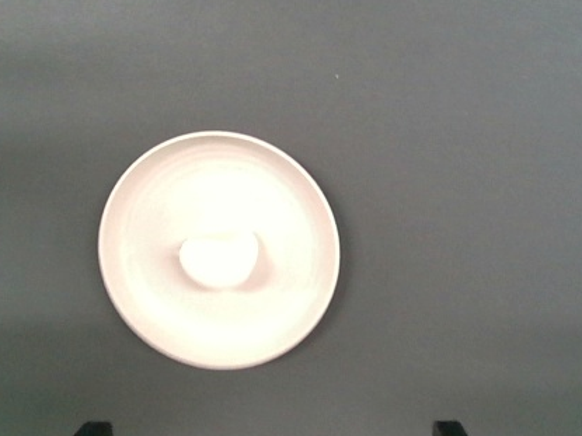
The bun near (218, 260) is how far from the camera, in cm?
Somewhere near 42.3 cm.
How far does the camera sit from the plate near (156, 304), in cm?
I'd say 46.0 cm.
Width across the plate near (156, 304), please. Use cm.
Just about 19.6 cm.
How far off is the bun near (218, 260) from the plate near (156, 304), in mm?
Roughly 79 mm in a straight line.
